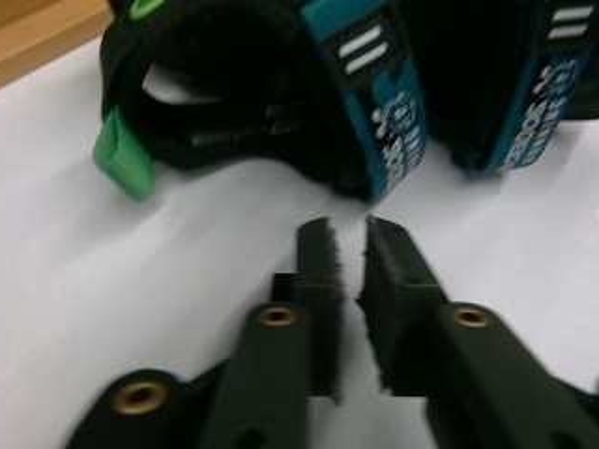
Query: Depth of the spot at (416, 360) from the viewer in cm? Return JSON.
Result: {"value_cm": 7.7}
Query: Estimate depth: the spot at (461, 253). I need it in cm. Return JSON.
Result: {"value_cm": 13.6}
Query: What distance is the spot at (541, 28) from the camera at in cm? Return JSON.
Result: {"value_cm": 10.4}
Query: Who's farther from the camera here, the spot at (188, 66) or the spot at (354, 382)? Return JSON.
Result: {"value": "spot at (188, 66)"}
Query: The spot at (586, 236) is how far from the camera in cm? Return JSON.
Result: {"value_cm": 14.0}
